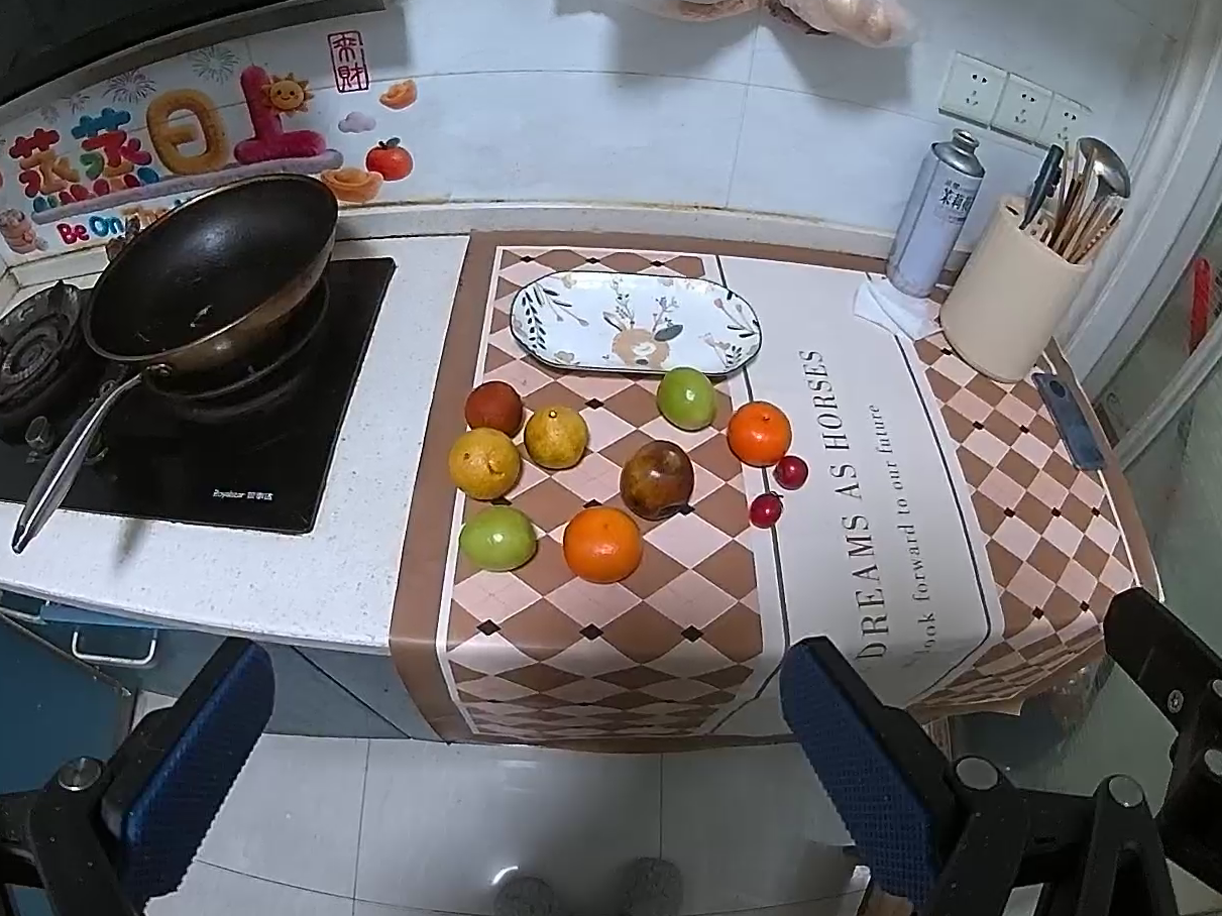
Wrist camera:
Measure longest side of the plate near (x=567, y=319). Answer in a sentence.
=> It's about 28.3 centimeters long.
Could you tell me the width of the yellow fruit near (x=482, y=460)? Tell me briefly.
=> 6.3 centimeters, roughly.
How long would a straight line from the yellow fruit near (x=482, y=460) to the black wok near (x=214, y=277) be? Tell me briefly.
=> 44.5 centimeters
